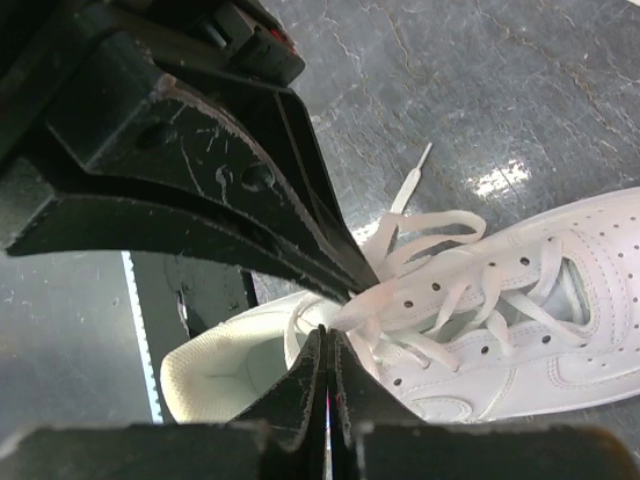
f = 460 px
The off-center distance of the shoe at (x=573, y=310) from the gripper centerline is 10.0cm to the right.
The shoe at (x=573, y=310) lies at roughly 18.5cm from the camera.
